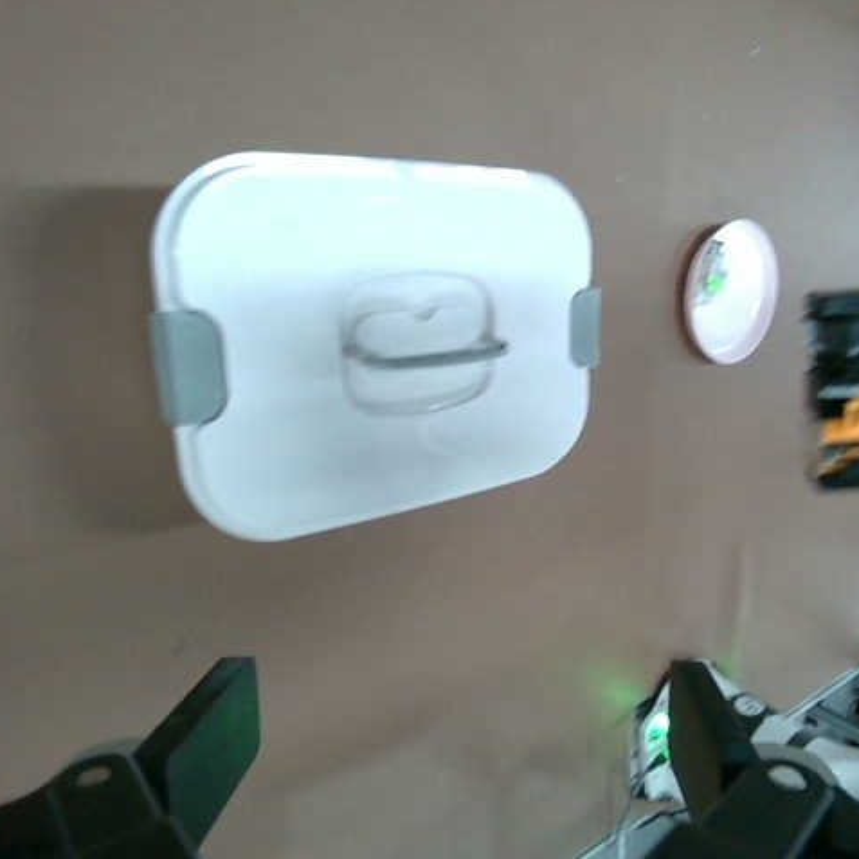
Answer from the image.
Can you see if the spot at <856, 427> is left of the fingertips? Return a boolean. False
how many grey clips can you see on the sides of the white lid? there are two grey clips, one on each side.
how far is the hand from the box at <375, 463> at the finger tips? Estimated at 32.9 cm.
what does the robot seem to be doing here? possibly reaching for the lidded container, though it isn't holding anything yet
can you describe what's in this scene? a white lidded container with grey side clips and a handle on top sits on a brown surface, with a small pale pink dish to its right. a black and orange item is cut off at the right edge. dark gripper fingers show along the bottom, and there's some equipment with a glowing green light at the lower right.
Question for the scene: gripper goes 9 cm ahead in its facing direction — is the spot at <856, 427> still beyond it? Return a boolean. True
